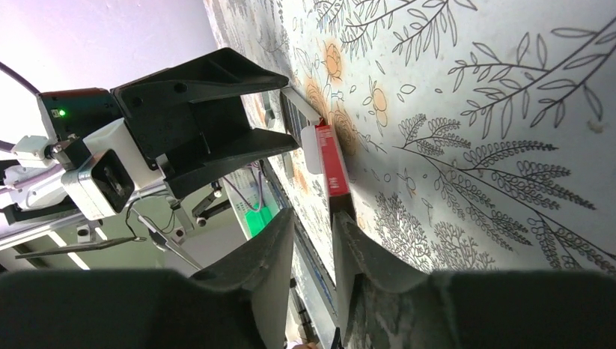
Q1. the depth at point <578, 183> (cm)? Just the number.
A1. 6.5

Q2. whether point <447, 142> is farther from the viewer than point <278, 117>
A2. no

Q3. Estimate how far from the lens point <359, 8> is. (Unit: cm) Just the number.
A3. 12.3

Q4. What's the z-distance of point <371, 245> from the camera (cm)? Just the number.
A4. 9.7

Q5. What depth would a depth sensor at the camera report for point <89, 128> (cm)? Just the number.
A5. 28.5

Q6. From the camera, how far is point <347, 156> (cm)? Just the number.
A6. 19.2

Q7. Measure the straight-line distance from point <359, 8> to point <278, 117>. (Unit: cm) Just the number.
A7. 23.7

